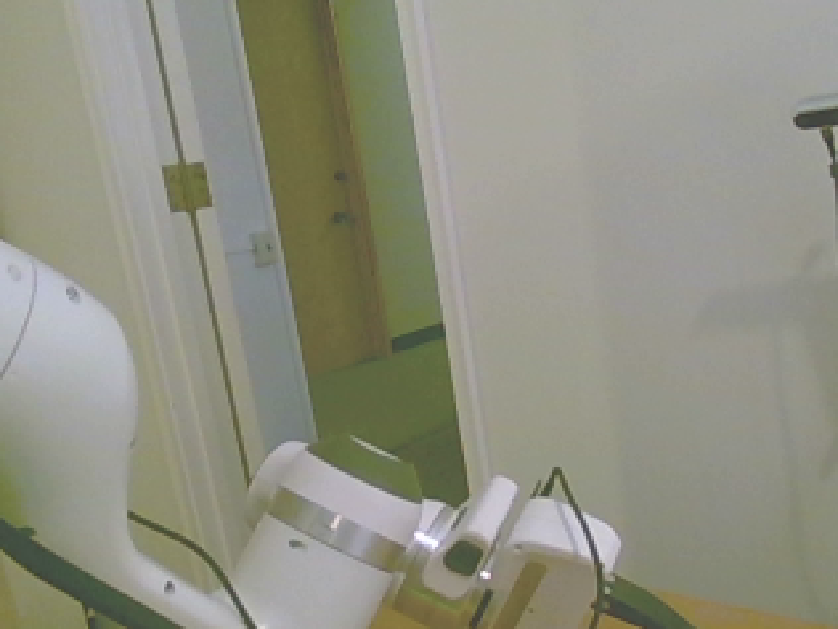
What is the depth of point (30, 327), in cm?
48.4
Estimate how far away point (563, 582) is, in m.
0.721
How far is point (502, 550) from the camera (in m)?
0.710
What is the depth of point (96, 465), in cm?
52.5
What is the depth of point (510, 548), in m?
0.706
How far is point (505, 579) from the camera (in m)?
0.736
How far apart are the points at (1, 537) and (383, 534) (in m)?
0.219
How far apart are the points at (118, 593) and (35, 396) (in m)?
0.130
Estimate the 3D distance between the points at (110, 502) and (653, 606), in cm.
37.7
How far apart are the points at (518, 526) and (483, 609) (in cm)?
7.9
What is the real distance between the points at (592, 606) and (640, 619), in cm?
3.5
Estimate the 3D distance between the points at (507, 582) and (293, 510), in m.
0.169
